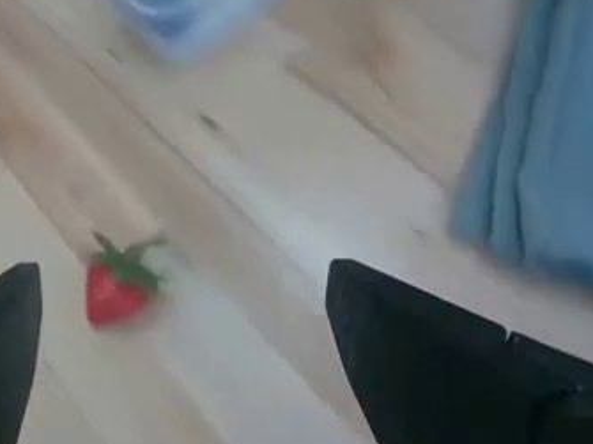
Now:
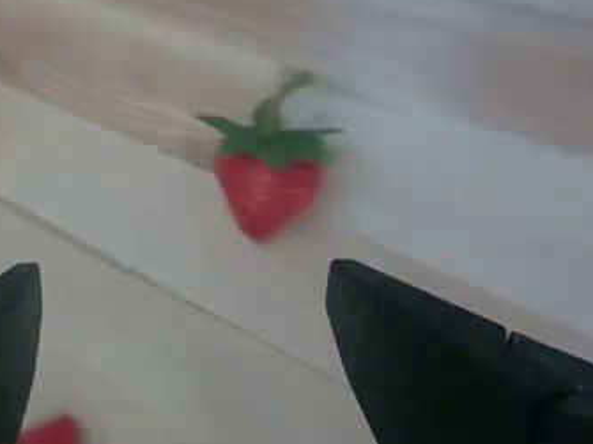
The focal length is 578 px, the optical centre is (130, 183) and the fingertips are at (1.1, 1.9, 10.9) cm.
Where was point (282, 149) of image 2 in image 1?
[129, 272]
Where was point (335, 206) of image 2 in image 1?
[148, 326]
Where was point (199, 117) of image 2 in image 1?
[94, 232]
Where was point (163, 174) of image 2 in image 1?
[57, 256]
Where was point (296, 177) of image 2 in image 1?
[129, 294]
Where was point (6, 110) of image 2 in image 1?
out of view
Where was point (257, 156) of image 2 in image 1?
[113, 270]
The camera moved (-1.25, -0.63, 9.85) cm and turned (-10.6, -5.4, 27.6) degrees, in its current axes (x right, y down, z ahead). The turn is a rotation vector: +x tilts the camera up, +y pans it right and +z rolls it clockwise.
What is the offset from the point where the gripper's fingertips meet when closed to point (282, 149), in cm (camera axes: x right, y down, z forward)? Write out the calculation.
Same point in image 1: (129, 272)
Lens distortion: small
Without the rotation = (129, 272) rotated by (10.6, 5.4, -27.6) degrees = (197, 146)
Disparity in x = 197 - 282 = -85 px
Pixels from centre = 197 - 130 = 67 px
Depth = (focal length × move right - pixels from centre × move ahead) / disparity = (578 × (-1.25) - 67 × 9.85) / (-85) = (-722.5 - 659.95) / (-85) = -1382.45 / (-85) = 16.3 cm
Right of the camera = (x - centre x) × depth / focal length = (282 - 130) × 16.3 / 578 = 4.3 cm
Down from the camera = (y - centre y) × depth / focal length = (149 - 183) × 16.3 / 578 = -1.0 cm
From the fingertips = (right, down, depth) - fingertips = (4.3, -1.0, 16.3) - (1.1, 1.9, 10.9) = (3.2, -2.9, 5.4) cm
If I closed now, would that point be between the fingertips? no
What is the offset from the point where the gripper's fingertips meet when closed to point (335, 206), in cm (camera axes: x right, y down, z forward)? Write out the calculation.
Same point in image 1: (148, 326)
Lens distortion: small
Without the rotation = (148, 326) rotated by (10.6, 5.4, -27.6) degrees = (238, 184)
Disparity in x = 238 - 335 = -97 px
Pixels from centre = 238 - 130 = 108 px
Depth = (focal length × move right - pixels from centre × move ahead) / disparity = (578 × (-1.25) - 108 × 9.85) / (-97) = (-722.5 - 1063.8) / (-97) = -1786.3 / (-97) = 18.4 cm
Right of the camera = (x - centre x) × depth / focal length = (335 - 130) × 18.4 / 578 = 6.5 cm
Down from the camera = (y - centre y) × depth / focal length = (206 - 183) × 18.4 / 578 = 0.7 cm
From the fingertips = (right, down, depth) - fingertips = (6.5, 0.7, 18.4) - (1.1, 1.9, 10.9) = (5.4, -1.2, 7.5) cm
If I closed now, would that point be between the fingertips? no
